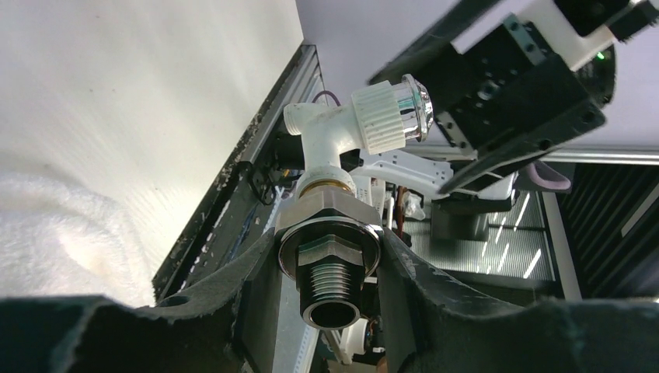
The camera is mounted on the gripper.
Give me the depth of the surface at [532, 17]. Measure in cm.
It's about 24.7 cm away.

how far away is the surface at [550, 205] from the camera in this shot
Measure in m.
Roughly 4.148 m from the viewpoint.

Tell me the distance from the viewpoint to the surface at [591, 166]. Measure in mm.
That's 3594 mm.

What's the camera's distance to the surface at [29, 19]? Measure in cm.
Its depth is about 22.6 cm.

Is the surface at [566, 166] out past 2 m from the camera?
Nope.

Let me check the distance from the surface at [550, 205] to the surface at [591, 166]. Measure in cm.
It's about 71.8 cm.

